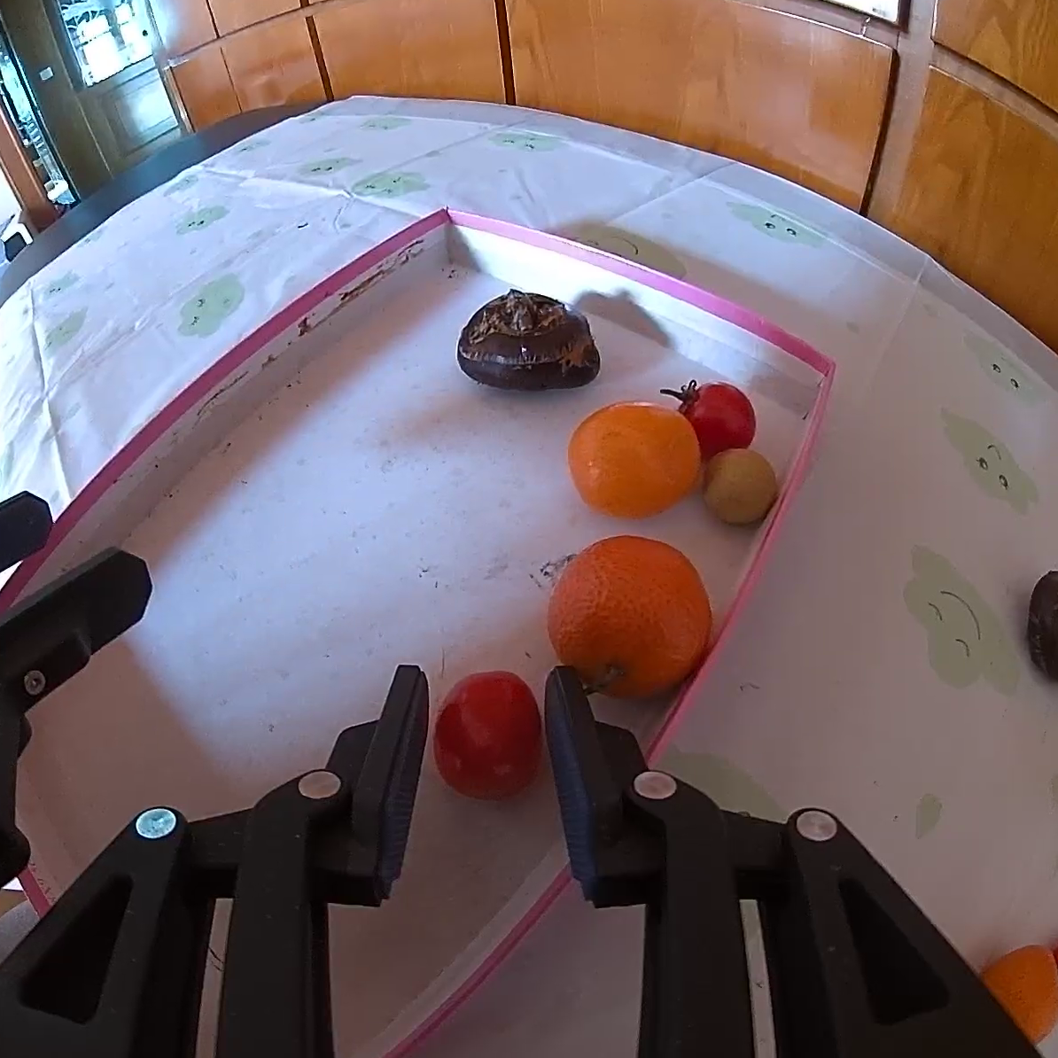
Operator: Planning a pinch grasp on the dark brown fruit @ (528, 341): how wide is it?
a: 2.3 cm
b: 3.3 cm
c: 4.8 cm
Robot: c: 4.8 cm
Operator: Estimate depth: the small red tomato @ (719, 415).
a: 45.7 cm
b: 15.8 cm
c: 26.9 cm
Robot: b: 15.8 cm
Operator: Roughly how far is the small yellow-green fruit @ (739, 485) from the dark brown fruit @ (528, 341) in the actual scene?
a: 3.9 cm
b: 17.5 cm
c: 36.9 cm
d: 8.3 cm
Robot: d: 8.3 cm
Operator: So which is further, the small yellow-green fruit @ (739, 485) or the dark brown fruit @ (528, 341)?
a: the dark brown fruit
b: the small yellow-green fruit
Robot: a: the dark brown fruit
